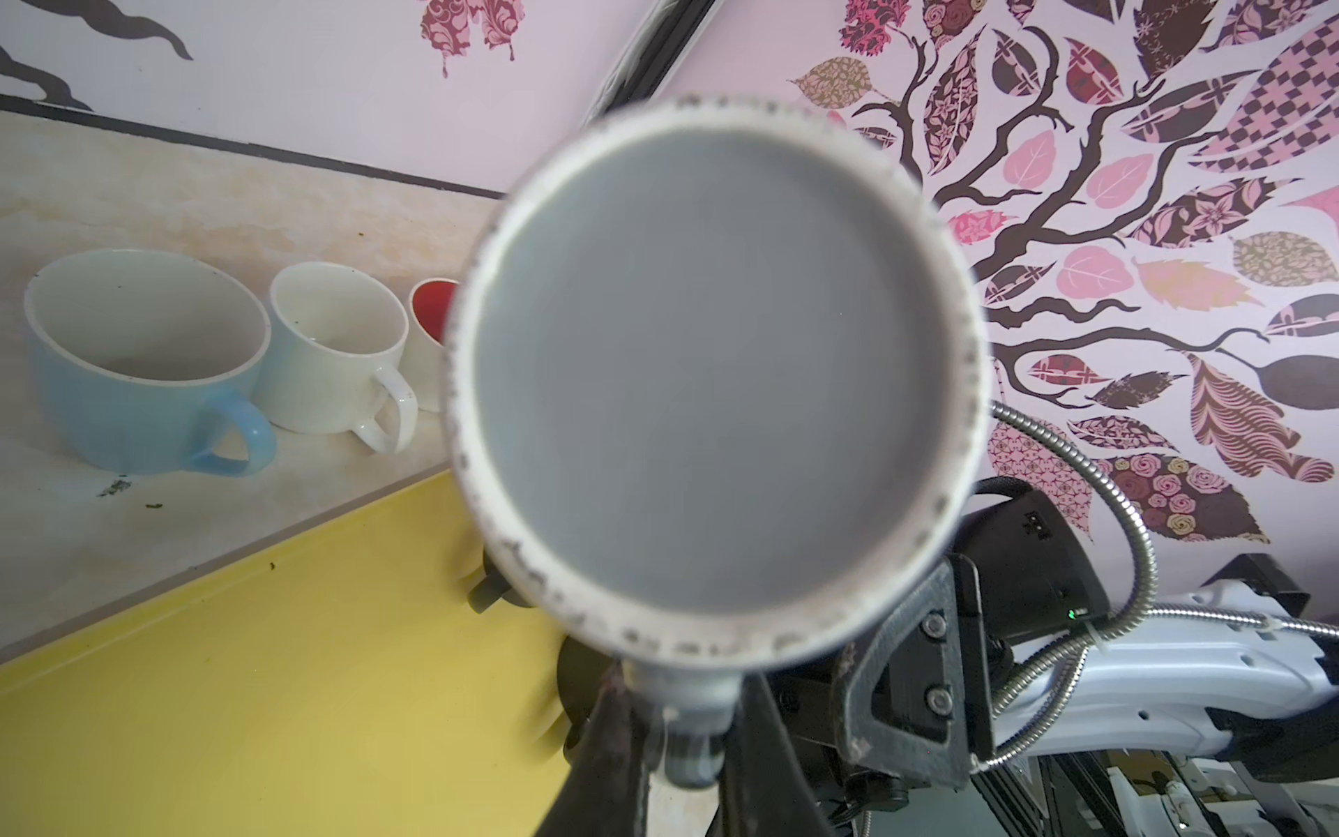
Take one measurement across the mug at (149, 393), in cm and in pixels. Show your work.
Physical span ≈ 11.6 cm
Endpoints: (149, 251), (149, 473)
Span in pixels = 473 - 251 = 222 px
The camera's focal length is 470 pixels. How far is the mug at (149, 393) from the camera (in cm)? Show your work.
Depth = focal length * physical span / span in pixels = 470 * 11.6 / 222 = 24.6 cm
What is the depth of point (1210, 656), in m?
0.27
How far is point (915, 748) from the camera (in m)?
0.14
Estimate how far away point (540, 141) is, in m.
0.74
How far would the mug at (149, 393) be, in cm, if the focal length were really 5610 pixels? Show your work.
Depth = focal length * physical span / span in pixels = 5610 * 11.6 / 222 = 293.1 cm
